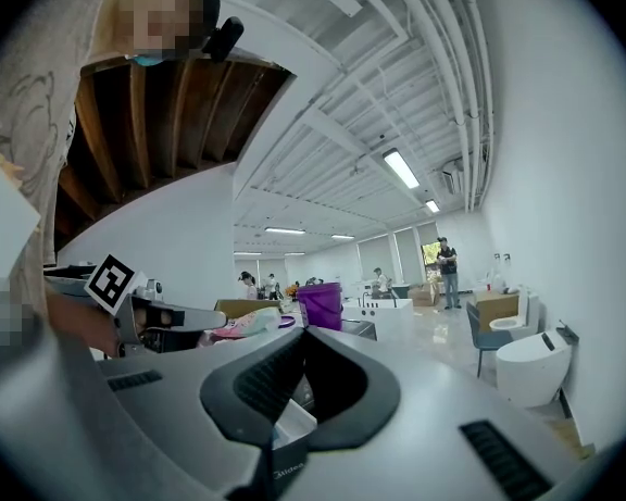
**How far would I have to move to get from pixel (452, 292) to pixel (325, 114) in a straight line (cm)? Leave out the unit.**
428.0

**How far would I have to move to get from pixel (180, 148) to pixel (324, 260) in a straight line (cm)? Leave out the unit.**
470.3

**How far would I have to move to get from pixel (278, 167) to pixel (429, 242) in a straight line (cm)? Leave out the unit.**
421.8

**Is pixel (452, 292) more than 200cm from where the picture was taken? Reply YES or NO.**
YES

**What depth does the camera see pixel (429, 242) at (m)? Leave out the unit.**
3.990

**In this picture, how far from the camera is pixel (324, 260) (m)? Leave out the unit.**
5.336

